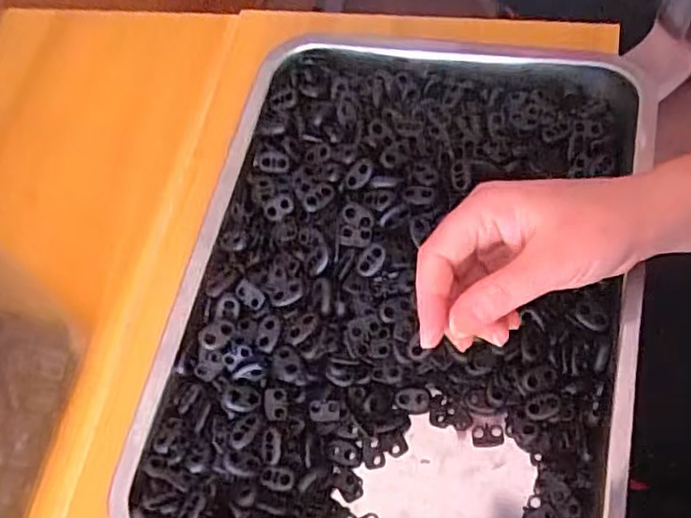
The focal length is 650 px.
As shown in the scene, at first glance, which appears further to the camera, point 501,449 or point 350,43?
point 350,43

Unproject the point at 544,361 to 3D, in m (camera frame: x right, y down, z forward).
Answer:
(0.111, 0.057, 0.348)

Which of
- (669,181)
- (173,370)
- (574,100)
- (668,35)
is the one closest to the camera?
(669,181)

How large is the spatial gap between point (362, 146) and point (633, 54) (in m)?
0.746

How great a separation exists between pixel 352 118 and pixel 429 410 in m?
0.197

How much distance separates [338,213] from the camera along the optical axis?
0.390 metres

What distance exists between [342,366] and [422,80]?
213mm

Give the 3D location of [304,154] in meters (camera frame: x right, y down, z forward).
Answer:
(-0.025, -0.067, 0.437)

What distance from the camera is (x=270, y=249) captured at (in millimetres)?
405

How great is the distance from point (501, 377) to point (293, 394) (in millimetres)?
120

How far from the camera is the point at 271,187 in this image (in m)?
0.430

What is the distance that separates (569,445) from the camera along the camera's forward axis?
33.5cm

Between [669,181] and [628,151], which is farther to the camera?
[628,151]

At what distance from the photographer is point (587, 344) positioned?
1.133ft

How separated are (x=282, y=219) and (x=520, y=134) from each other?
16.5cm

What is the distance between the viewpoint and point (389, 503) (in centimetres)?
35.7

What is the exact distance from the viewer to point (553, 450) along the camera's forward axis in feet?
1.109

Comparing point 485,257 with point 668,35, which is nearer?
point 485,257

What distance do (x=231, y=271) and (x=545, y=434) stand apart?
0.209 metres

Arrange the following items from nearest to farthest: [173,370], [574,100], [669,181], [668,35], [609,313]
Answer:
1. [669,181]
2. [609,313]
3. [173,370]
4. [574,100]
5. [668,35]

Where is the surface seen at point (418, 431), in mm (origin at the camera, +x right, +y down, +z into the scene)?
(43, 101, 370)

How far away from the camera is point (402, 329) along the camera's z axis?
36.8cm

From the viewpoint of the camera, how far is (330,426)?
0.374 metres
